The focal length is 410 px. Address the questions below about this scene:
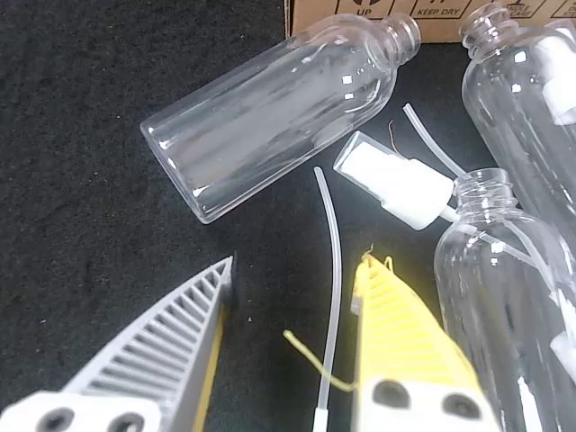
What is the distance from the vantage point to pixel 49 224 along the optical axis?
17.1cm

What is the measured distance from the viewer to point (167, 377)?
3.46 inches

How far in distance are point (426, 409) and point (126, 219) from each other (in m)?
0.134

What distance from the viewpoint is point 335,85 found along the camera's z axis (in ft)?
0.482

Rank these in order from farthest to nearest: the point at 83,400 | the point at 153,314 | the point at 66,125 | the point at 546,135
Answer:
the point at 66,125 → the point at 546,135 → the point at 153,314 → the point at 83,400

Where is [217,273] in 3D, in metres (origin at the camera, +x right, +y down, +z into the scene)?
(-0.019, 0.019, 0.126)

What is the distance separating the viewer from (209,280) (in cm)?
12.5

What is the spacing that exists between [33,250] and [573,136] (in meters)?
0.207

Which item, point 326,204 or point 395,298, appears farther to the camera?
point 326,204

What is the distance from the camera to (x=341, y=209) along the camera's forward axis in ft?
0.556

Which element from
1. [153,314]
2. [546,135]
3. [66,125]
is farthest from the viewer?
[66,125]

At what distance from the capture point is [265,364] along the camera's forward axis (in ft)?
0.494

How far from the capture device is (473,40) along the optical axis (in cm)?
16.7

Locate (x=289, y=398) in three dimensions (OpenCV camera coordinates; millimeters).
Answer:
(4, 67, 147)

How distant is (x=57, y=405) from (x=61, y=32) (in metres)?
0.184

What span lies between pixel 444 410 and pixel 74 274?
142 mm

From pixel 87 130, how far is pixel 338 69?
115 mm

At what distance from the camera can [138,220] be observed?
170mm

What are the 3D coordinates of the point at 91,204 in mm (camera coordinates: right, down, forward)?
(-79, -2, 174)

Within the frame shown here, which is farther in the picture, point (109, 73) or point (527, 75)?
point (109, 73)

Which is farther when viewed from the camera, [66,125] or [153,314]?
[66,125]

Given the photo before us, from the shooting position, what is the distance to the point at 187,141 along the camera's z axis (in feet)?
0.444

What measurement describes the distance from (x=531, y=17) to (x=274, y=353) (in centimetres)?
16.8
